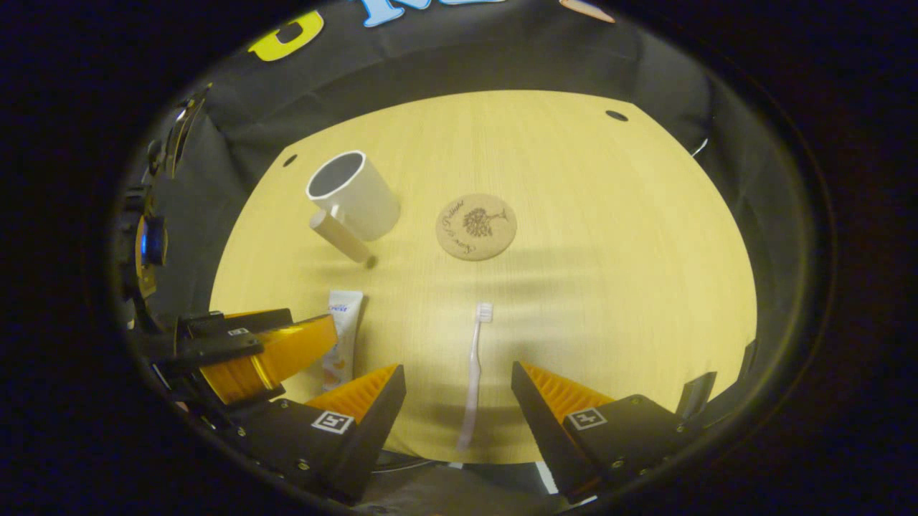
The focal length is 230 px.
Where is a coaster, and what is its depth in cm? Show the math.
Location: (476, 221)
Edges: (436, 227), (516, 227)
Span in the image = 516 - 436 = 80 px
True span ≈ 8.3 cm
Distance from the camera = focal length * true span / span in the image = 230 * 8.3 / 80 = 23.9 cm
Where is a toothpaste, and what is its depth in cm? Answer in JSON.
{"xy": [346, 299], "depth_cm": 20.2}
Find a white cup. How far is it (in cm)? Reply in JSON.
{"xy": [348, 190], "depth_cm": 17.2}
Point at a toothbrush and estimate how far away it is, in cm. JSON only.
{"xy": [485, 309], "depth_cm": 19.8}
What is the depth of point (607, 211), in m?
0.216
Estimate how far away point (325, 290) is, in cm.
23.3
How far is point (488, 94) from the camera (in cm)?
38.6
